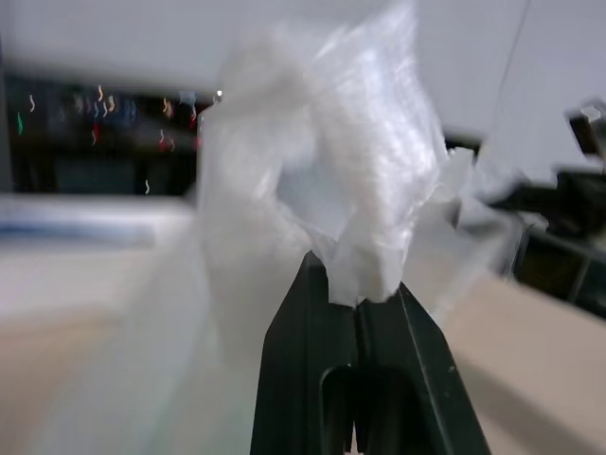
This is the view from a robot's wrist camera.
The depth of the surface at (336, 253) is 0.071 m.
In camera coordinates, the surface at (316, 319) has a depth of 0.063 m.
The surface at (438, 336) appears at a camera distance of 0.063 m.
